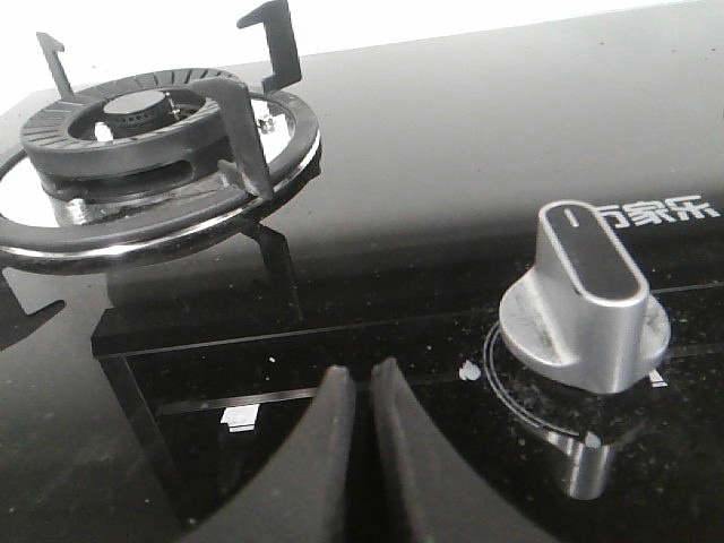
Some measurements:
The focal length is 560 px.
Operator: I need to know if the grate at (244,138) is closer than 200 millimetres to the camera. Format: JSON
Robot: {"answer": false}
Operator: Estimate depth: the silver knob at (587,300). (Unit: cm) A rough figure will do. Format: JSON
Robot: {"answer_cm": 13}
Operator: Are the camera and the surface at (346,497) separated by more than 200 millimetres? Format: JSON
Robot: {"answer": false}
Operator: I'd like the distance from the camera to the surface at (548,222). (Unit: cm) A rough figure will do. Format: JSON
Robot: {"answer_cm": 15}
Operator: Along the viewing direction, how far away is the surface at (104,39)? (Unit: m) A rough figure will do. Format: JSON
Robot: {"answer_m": 0.55}
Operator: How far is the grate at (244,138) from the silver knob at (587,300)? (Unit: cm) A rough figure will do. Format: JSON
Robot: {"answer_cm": 16}
